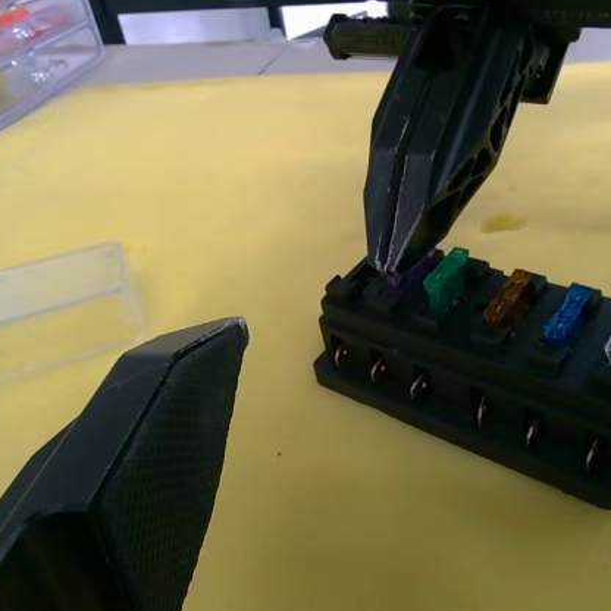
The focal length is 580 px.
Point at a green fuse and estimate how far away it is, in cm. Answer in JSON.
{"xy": [447, 273], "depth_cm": 16.3}
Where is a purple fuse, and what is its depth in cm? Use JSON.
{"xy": [410, 281], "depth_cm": 16.9}
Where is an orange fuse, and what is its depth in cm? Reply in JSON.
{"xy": [508, 298], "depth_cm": 15.6}
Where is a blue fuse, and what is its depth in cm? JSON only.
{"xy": [572, 315], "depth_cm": 14.9}
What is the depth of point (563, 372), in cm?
14.0
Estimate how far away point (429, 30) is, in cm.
16.4
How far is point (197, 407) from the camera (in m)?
0.080
